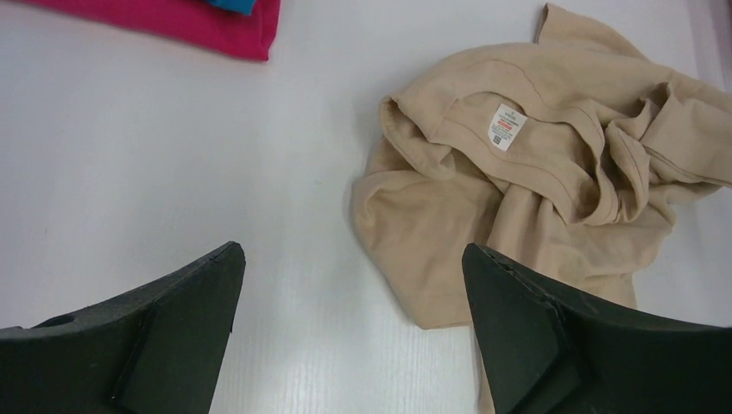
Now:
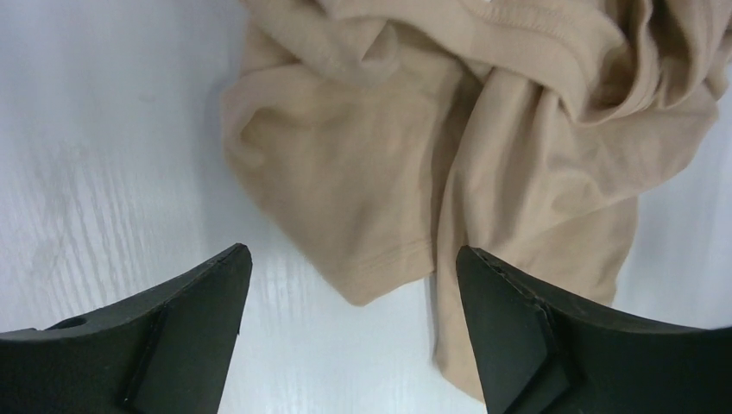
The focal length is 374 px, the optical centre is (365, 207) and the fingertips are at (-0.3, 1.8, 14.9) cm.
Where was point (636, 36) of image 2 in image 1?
[596, 175]
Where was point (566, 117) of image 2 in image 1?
[561, 219]
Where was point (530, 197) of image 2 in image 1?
[540, 263]
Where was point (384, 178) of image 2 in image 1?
[444, 246]
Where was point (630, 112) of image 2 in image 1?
[605, 222]
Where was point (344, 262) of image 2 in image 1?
[415, 294]
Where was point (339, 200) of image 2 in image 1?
[415, 254]
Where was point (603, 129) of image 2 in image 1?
[590, 232]
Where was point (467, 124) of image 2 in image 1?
[495, 217]
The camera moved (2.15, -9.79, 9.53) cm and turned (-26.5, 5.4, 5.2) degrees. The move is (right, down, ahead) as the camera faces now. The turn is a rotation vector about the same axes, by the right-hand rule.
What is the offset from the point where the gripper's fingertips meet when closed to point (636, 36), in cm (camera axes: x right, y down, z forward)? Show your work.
Match in image 1: (596, 175)
Lens distortion: small
Without the rotation = (596, 175) rotated by (26.5, -5.4, -5.2) degrees = (572, -37)
Disparity in y = -37 - 36 = -73 px
Pixels from centre = -37 - 207 = -244 px
Depth = (focal length · move down - pixels from centre · move ahead) / disparity = (374 · (-9.79) - (-244) · 9.53) / (-73) = (-3661.46 - (-2325.32)) / (-73) = -1336.14 / (-73) = 18.3 cm
Right of the camera ≈ 13.5 cm
Down from the camera ≈ -8.5 cm
From the fingertips = (right, down, depth) - fingertips = (13.5, -8.5, 18.3) - (-0.3, 1.8, 14.9) = (13.8, -10.3, 3.4) cm
Between the fingers? no
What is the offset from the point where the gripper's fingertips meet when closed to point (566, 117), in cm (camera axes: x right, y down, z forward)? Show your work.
Match in image 1: (561, 219)
Lens distortion: small
Without the rotation = (561, 219) rotated by (26.5, -5.4, -5.2) degrees = (528, 21)
Disparity in y = 21 - 117 = -96 px
Pixels from centre = 21 - 207 = -186 px
Depth = (focal length · move down - pixels from centre · move ahead) / disparity = (374 · (-9.79) - (-186) · 9.53) / (-96) = (-3661.46 - (-1772.58)) / (-96) = -1888.88 / (-96) = 19.7 cm
Right of the camera = (x - centre x) · depth / focal length = (566 - 365) · 19.7 / 374 = 10.6 cm
Down from the camera = (y - centre y) · depth / focal length = (117 - 207) · 19.7 / 374 = -4.7 cm
From the fingertips = (right, down, depth) - fingertips = (10.6, -4.7, 19.7) - (-0.3, 1.8, 14.9) = (10.9, -6.5, 4.8) cm
Between the fingers? no
